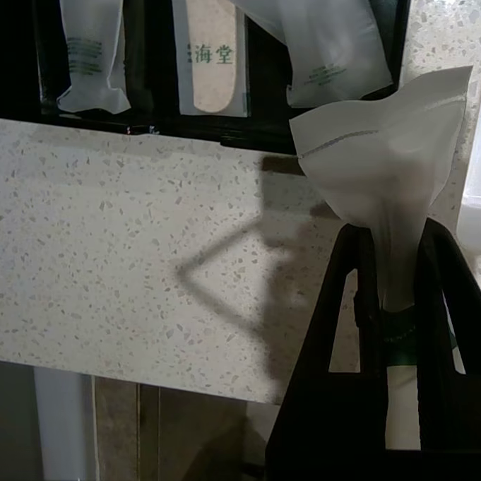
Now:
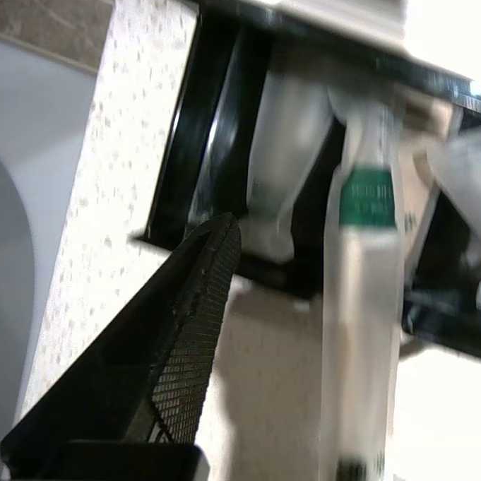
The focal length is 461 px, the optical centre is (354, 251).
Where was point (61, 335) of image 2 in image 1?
out of view
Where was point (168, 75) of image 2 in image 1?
out of view
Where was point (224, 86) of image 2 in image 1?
out of view
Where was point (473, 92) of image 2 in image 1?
out of view
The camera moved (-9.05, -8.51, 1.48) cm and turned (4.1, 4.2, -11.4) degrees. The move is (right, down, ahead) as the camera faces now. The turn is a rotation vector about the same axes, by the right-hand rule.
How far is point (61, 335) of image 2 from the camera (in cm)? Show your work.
Same point in image 1: out of view, so can't triangulate
Depth ≈ 27.0 cm
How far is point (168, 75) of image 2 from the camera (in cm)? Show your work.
Same point in image 1: out of view, so can't triangulate
Depth ≈ 23.7 cm
